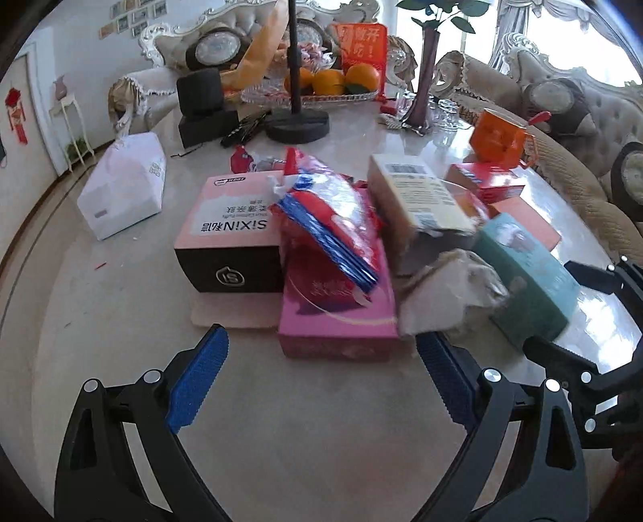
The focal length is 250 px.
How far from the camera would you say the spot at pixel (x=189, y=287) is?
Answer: 15.7 centimetres
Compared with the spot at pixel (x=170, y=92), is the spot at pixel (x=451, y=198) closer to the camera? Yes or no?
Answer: Yes
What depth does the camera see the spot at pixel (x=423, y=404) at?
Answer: 10.7 centimetres
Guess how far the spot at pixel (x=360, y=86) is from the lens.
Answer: 39.1 centimetres
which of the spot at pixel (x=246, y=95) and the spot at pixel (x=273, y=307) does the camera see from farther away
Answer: The spot at pixel (x=246, y=95)
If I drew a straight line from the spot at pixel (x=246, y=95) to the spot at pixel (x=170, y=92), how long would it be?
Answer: 115.0 centimetres
